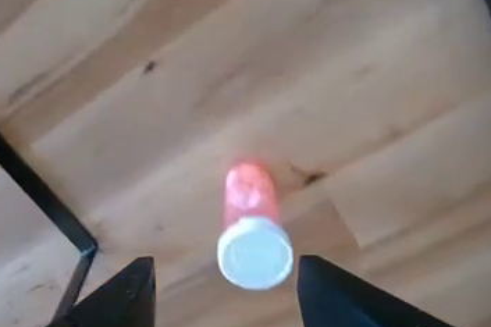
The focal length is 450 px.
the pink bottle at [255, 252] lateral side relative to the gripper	right
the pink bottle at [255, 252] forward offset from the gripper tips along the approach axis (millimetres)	46
